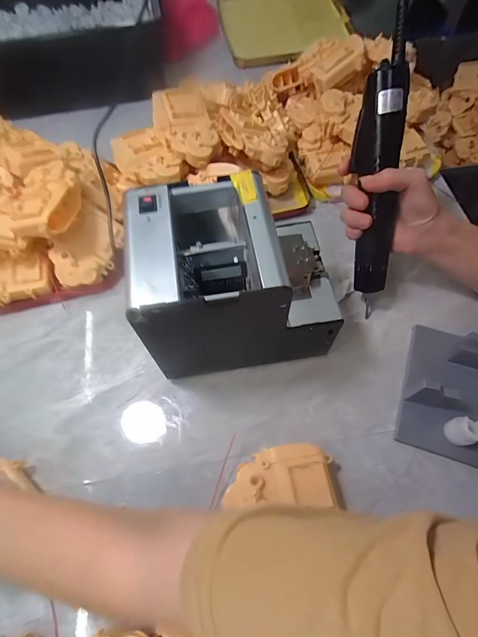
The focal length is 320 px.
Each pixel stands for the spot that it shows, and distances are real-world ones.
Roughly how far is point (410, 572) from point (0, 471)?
343 millimetres

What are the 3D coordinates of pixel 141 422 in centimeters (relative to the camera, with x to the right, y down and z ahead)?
(-10.6, 11.6, 33.4)

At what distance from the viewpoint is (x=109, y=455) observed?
31.6 centimetres

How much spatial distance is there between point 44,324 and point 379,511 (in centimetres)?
42.8

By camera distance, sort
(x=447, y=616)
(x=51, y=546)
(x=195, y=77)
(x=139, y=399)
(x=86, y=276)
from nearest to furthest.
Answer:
1. (x=447, y=616)
2. (x=51, y=546)
3. (x=139, y=399)
4. (x=86, y=276)
5. (x=195, y=77)

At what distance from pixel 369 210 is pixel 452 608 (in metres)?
0.320

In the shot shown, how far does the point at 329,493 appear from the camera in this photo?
0.864 ft

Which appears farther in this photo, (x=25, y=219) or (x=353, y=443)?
(x=25, y=219)

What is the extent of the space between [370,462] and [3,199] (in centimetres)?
50.1

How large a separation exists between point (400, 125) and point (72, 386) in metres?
0.422

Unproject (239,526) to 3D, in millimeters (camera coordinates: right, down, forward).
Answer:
(0, 111, 155)

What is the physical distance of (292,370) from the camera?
0.358m

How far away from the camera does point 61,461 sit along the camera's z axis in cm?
31.5

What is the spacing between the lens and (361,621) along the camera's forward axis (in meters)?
0.108

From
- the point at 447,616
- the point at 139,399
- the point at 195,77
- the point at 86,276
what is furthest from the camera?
the point at 195,77

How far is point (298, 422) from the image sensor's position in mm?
328

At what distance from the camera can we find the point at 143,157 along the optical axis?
442mm

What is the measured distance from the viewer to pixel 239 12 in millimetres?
818

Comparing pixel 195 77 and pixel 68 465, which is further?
pixel 195 77

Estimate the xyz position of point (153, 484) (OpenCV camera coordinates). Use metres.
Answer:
(-0.085, 0.167, 0.298)

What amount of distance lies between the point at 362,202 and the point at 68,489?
41.0cm

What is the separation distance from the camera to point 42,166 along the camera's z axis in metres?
0.401

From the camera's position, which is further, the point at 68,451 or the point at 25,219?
the point at 25,219
